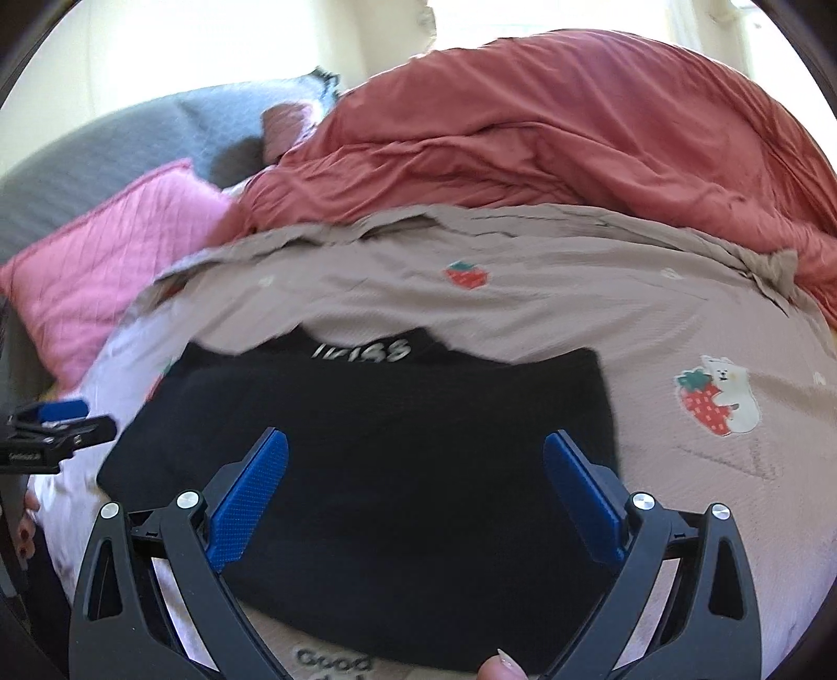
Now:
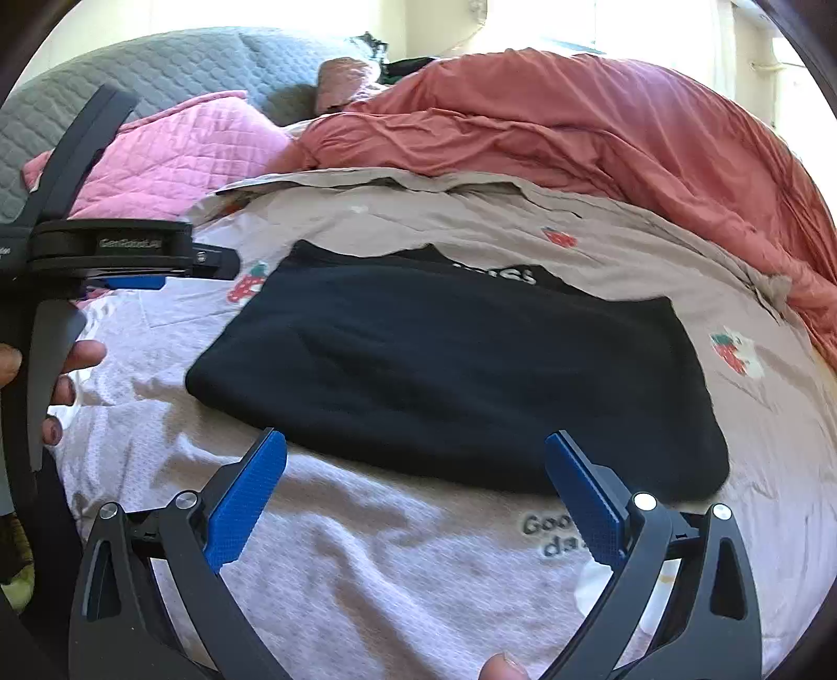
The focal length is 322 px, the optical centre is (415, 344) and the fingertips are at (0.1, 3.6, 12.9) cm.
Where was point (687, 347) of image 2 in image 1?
[611, 426]
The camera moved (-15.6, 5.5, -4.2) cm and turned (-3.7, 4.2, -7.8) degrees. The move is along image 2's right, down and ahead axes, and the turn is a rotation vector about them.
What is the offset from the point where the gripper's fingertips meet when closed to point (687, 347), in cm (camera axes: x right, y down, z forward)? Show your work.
In image 1: (611, 426)
Lens distortion: too large to triangulate
Estimated depth ≈ 21.4 cm
Right of the camera ≈ 24.8 cm
Down from the camera ≈ 0.3 cm
Offset = (right, down, depth) - fingertips = (24.8, 0.3, 21.4) - (0.1, 3.6, 12.9) = (24.7, -3.3, 8.5) cm
Between the fingers? no
